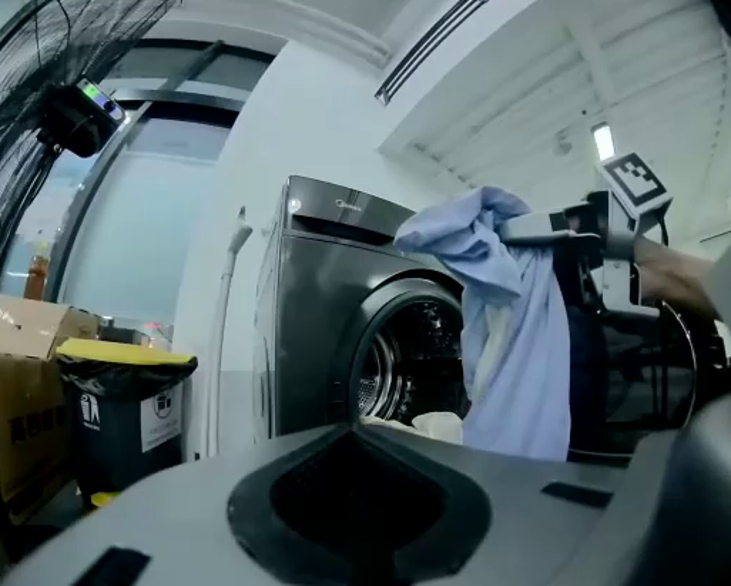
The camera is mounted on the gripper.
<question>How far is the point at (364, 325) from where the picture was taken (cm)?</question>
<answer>32 cm</answer>
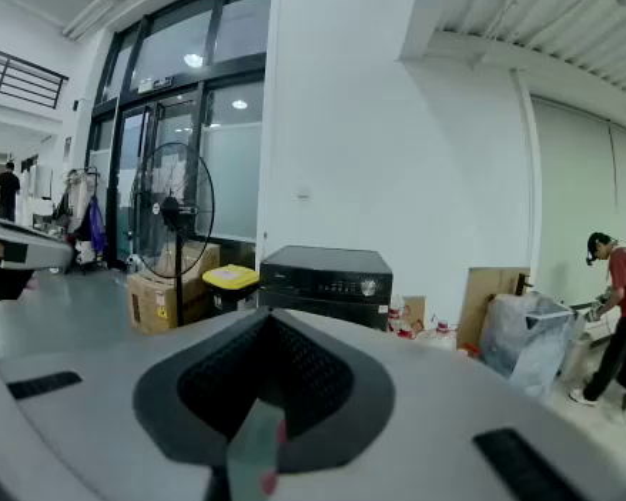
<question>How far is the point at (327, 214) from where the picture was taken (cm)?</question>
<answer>167 cm</answer>
